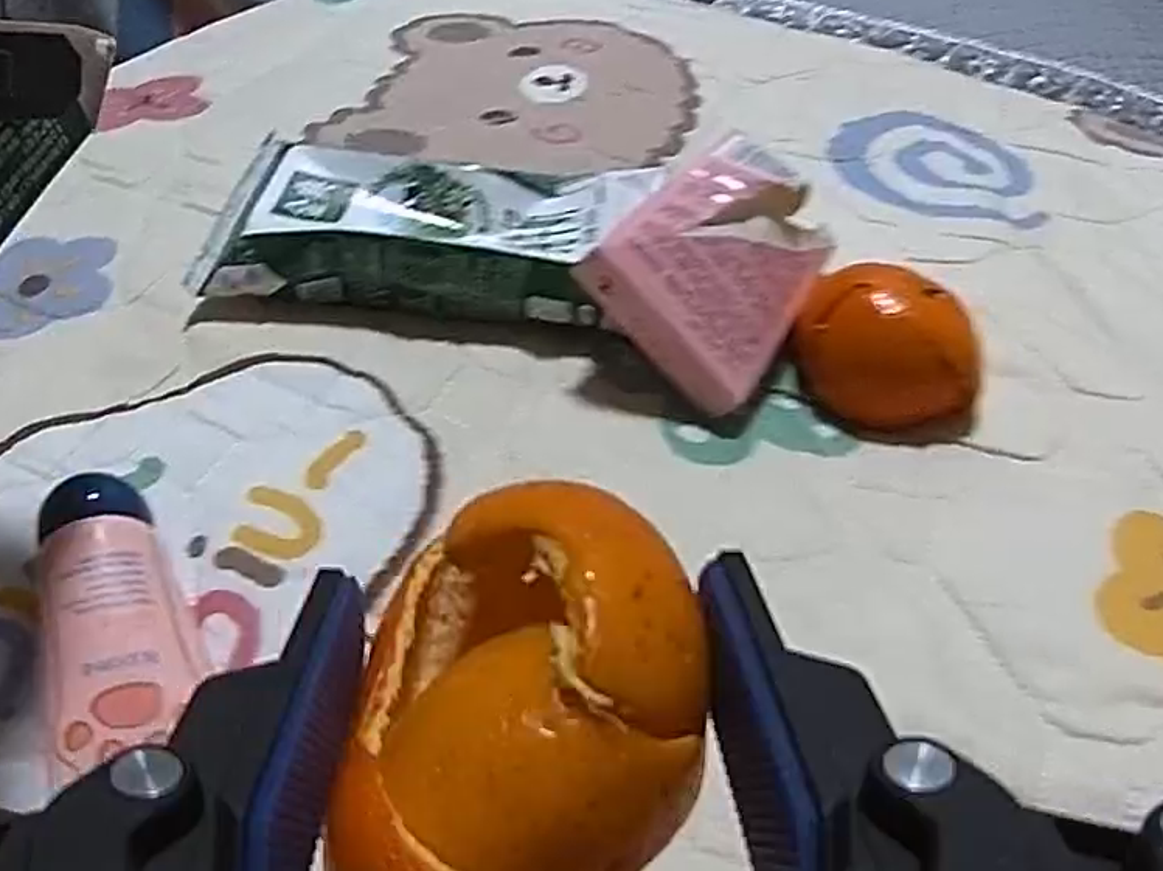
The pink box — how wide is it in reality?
65 millimeters.
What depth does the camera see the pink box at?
291 millimeters.
